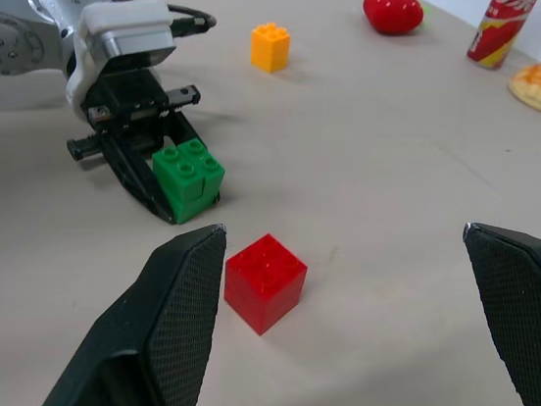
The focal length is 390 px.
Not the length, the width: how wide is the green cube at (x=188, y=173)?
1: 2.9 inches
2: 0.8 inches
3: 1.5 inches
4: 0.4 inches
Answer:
3
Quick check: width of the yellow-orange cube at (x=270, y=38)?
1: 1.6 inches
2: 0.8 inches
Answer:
1
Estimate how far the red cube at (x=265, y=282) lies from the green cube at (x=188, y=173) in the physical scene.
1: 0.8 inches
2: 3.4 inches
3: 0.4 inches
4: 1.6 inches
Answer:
2
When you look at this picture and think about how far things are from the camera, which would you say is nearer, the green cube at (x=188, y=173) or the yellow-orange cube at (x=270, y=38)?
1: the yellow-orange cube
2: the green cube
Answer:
2
